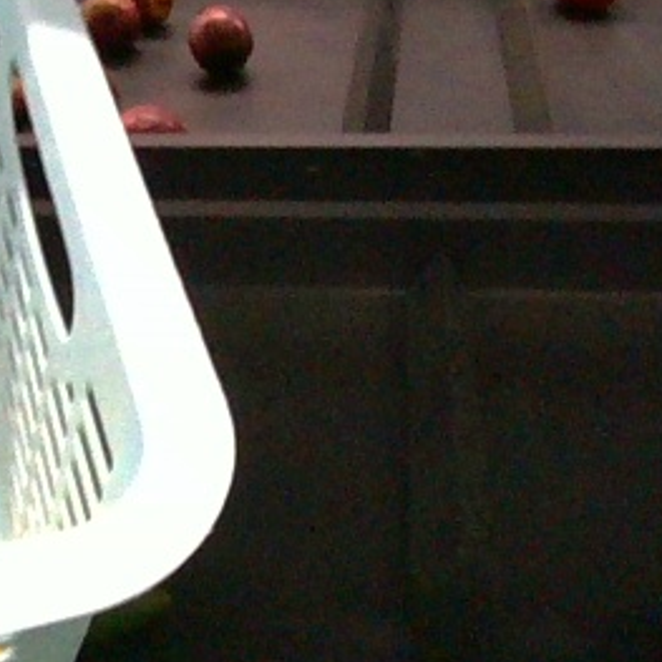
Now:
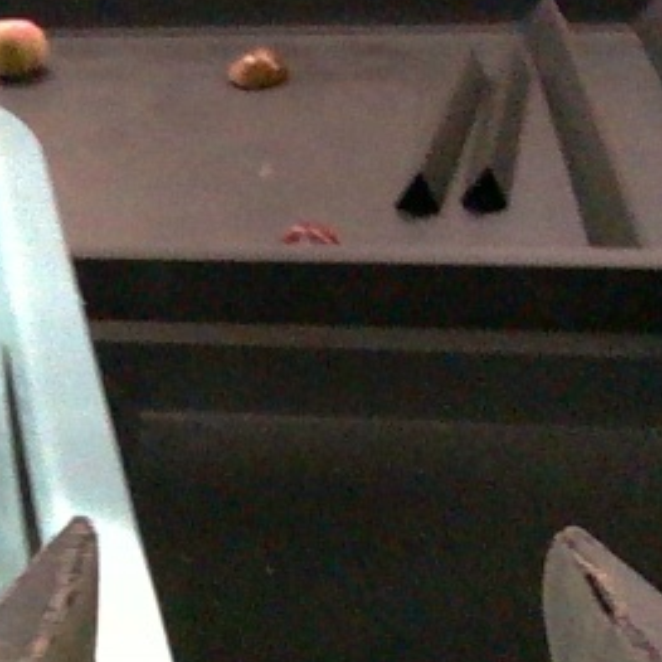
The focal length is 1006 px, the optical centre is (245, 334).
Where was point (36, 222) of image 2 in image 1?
out of view
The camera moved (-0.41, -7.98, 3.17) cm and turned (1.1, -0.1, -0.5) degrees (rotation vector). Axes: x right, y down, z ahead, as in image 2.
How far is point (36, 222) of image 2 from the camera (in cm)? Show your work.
Match in image 1: out of view, so can't triangulate
Depth by eye ≈ 28.2 cm
